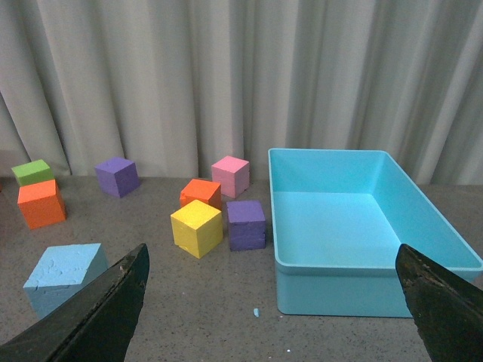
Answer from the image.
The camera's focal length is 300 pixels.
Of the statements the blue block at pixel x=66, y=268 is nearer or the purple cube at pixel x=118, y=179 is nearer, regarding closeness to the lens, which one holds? The blue block is nearer
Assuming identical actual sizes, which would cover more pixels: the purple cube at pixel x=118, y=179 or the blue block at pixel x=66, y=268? The blue block
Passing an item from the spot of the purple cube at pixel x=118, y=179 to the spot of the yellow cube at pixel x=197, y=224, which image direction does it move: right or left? Right
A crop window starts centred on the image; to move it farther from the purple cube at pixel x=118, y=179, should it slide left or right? Right
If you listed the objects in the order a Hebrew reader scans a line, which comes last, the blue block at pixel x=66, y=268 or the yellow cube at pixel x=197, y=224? The blue block
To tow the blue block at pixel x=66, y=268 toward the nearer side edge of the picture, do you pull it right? No
